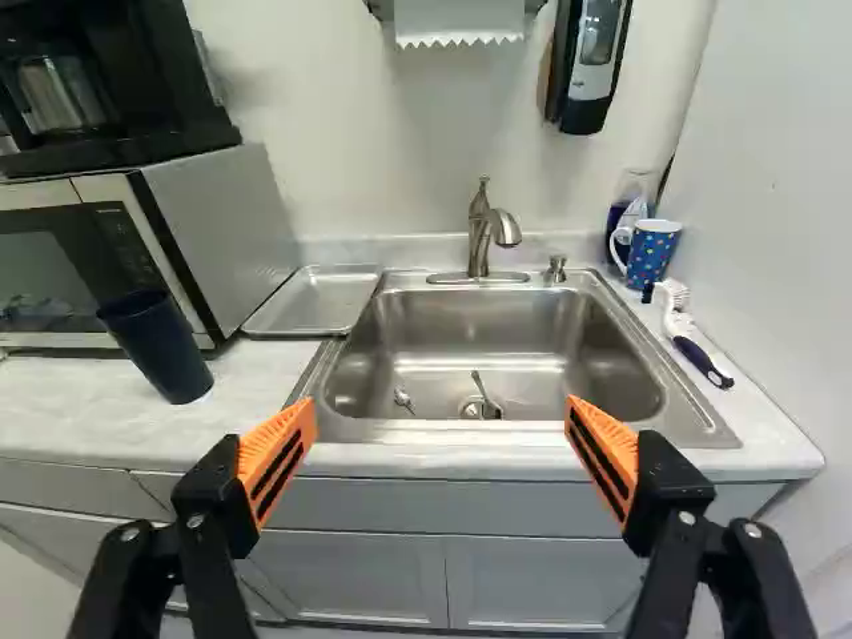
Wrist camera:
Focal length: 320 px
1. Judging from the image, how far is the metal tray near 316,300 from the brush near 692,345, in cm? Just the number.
75
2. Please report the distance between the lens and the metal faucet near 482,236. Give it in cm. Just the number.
70
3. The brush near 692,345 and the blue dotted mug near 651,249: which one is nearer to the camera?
brush
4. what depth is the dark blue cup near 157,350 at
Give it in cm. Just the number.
43
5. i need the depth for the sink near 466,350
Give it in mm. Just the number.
846
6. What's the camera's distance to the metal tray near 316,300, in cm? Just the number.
75
